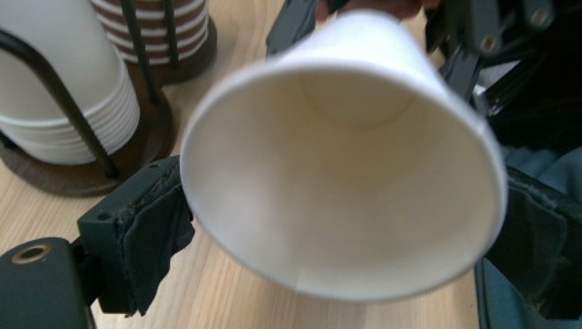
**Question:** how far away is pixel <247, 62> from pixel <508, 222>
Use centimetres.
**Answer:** about 25.4 cm

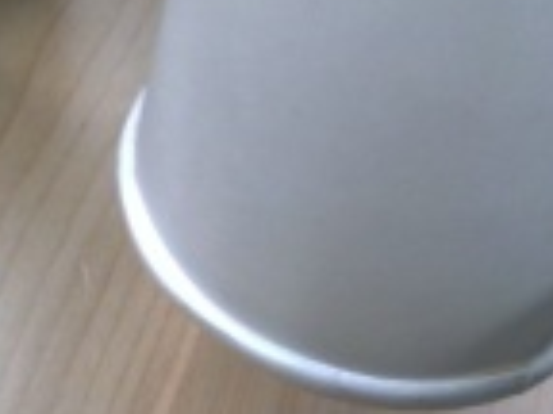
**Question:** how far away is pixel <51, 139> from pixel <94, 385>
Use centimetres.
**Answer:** about 6.4 cm

